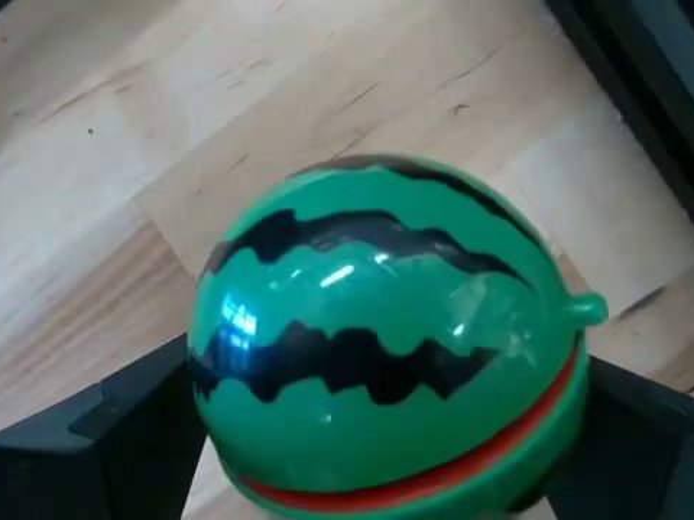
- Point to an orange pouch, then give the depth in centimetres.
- I don't see any orange pouch in this image.
